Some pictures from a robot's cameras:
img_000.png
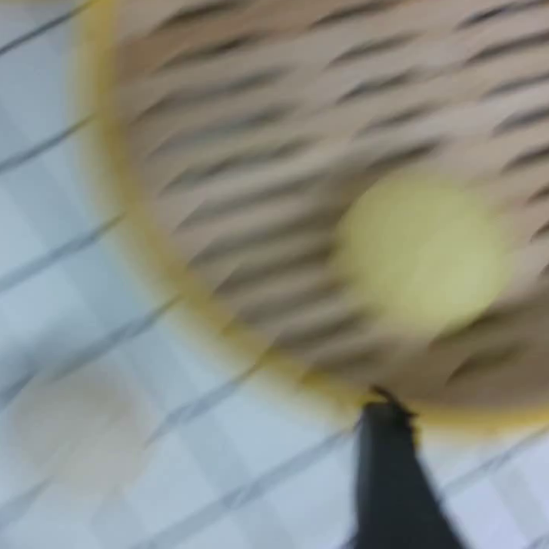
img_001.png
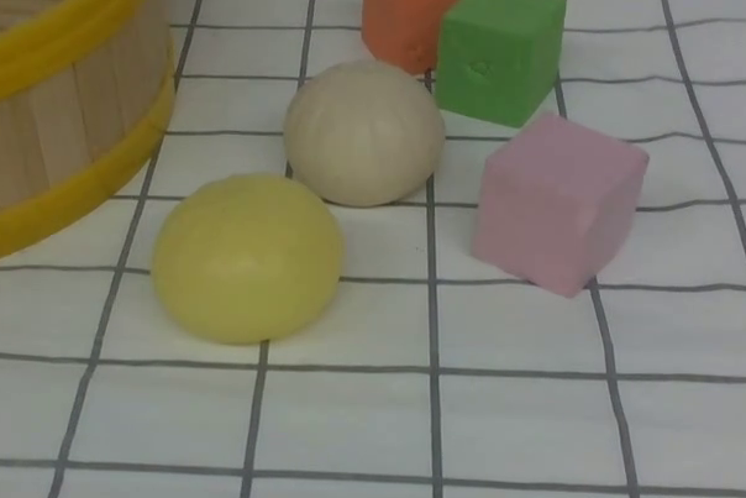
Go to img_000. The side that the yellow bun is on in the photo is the right.
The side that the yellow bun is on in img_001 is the left.
